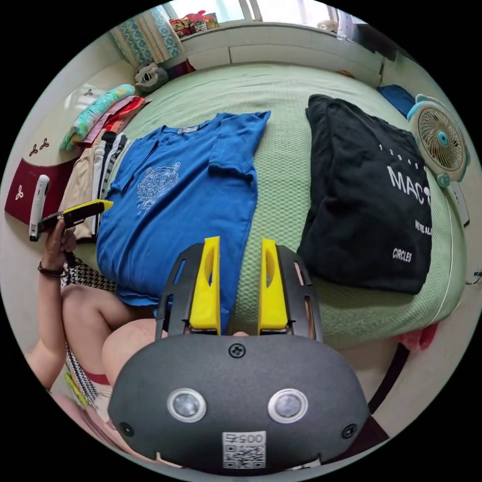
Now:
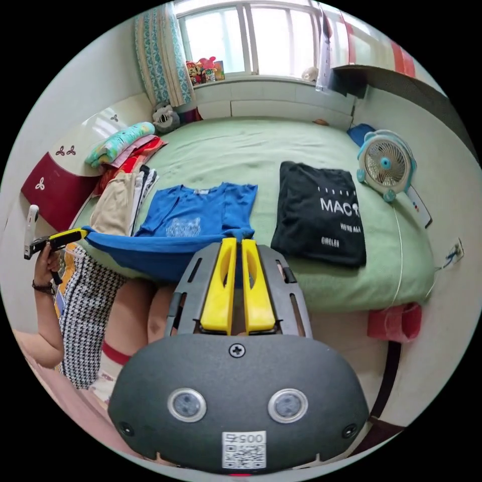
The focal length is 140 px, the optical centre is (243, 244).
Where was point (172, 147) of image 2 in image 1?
[156, 103]
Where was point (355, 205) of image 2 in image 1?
[426, 188]
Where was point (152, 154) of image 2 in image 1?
[132, 116]
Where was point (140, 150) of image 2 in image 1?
[115, 116]
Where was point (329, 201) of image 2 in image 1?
[399, 174]
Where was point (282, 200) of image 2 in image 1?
[320, 157]
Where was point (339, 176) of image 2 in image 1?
[401, 135]
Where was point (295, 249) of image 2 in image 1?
[350, 275]
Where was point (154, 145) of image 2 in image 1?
[133, 106]
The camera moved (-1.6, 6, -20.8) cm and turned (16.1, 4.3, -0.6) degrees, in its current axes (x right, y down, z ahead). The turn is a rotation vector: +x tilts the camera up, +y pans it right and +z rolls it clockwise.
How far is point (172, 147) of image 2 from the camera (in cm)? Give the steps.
Same point in image 1: (156, 103)
Lens distortion: too large to triangulate
Estimated depth ≈ 85.6 cm
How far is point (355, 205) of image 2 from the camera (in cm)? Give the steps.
Same point in image 1: (426, 188)
Lens distortion: too large to triangulate
Estimated depth ≈ 36.4 cm
